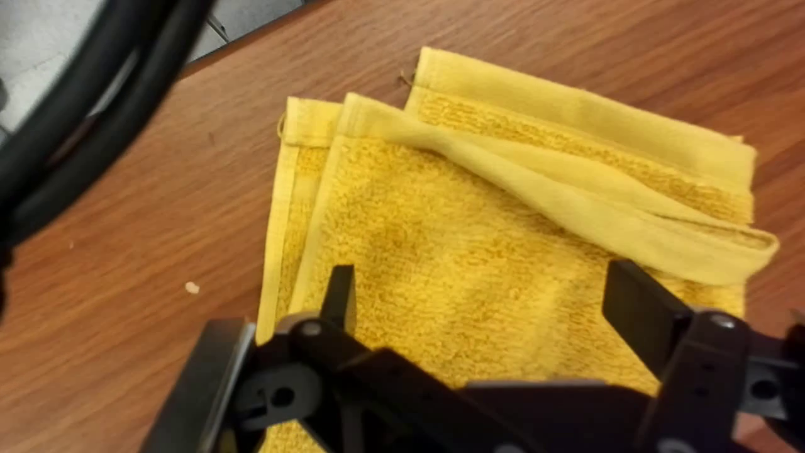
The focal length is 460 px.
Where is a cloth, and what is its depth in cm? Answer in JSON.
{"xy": [521, 181], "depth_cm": 17.5}
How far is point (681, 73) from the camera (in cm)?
18.6
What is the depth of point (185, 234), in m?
0.18
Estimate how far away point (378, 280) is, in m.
0.18
